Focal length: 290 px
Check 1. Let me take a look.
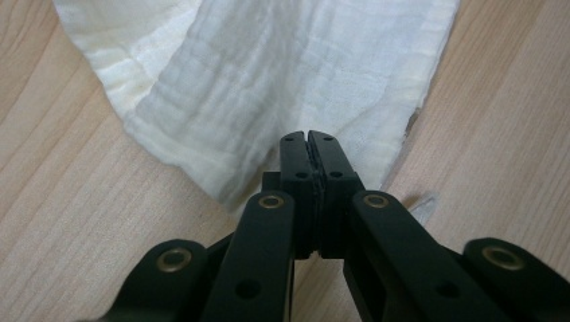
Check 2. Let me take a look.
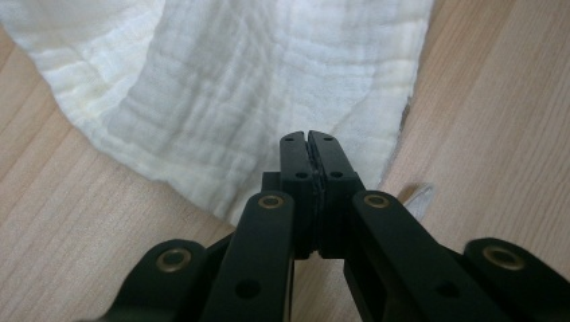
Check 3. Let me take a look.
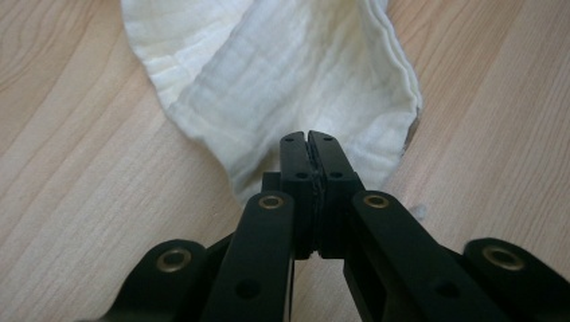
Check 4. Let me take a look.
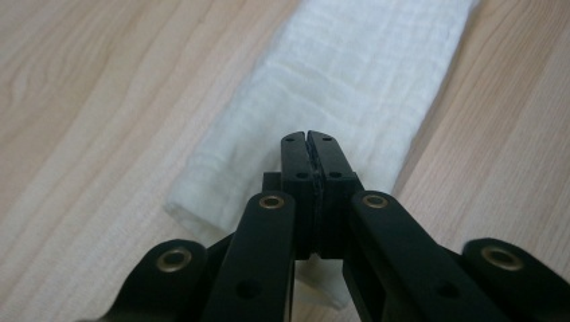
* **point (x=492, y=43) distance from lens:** 14.2 cm
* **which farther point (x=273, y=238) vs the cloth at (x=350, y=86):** the cloth at (x=350, y=86)
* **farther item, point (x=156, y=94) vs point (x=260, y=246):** point (x=156, y=94)
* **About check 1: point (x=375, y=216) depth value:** 6.8 cm
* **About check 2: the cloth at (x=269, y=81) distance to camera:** 12.2 cm
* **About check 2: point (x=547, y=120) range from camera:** 12.3 cm
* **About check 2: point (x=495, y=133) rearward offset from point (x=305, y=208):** 4.0 cm
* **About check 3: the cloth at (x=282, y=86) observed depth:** 11.9 cm
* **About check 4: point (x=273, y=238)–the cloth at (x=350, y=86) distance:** 9.3 cm
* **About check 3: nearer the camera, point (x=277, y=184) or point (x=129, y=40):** point (x=277, y=184)
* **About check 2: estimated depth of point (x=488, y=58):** 12.7 cm
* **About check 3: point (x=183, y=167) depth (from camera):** 12.4 cm
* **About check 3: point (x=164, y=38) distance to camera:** 13.0 cm
